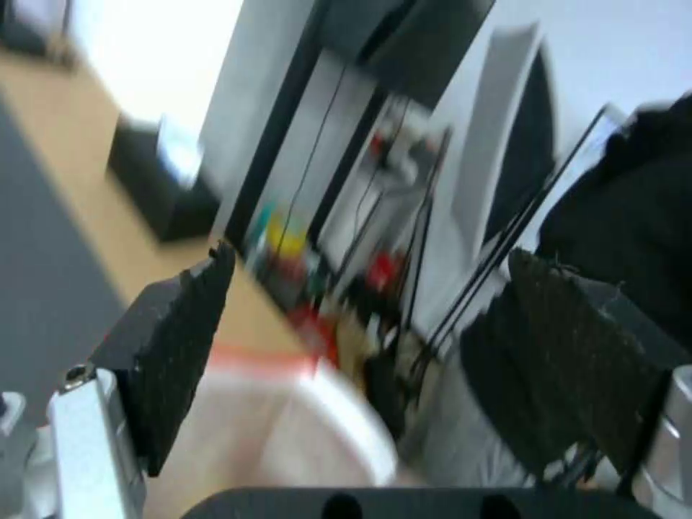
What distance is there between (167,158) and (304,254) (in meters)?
0.49

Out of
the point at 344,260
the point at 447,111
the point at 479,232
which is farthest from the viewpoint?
the point at 447,111

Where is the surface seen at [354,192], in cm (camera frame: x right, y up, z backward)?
(4.1, 24.4, -173.8)

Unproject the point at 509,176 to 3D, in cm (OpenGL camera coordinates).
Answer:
(66.0, 24.6, -140.5)

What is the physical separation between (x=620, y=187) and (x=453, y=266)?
1961 mm

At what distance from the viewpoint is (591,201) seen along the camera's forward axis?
676mm

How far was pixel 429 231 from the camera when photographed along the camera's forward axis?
261.4 cm

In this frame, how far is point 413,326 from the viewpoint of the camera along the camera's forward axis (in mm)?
2715

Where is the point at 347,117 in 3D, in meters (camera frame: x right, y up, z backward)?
(0.004, 0.370, -1.225)

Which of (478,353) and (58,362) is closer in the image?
(58,362)

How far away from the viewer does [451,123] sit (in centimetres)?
245.4

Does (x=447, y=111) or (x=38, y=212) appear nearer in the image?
(x=38, y=212)

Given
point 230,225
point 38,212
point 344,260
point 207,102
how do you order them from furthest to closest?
1. point 344,260
2. point 230,225
3. point 207,102
4. point 38,212

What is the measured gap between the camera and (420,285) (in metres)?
2.70

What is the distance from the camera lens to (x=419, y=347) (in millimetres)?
2448

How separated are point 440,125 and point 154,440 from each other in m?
2.61

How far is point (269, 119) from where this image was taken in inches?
34.97

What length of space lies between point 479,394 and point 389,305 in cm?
128.7

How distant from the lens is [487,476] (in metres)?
0.76

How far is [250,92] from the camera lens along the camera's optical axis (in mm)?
875

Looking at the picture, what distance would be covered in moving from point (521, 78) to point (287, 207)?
2.834 feet

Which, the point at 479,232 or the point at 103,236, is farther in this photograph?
the point at 479,232

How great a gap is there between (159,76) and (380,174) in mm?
1178
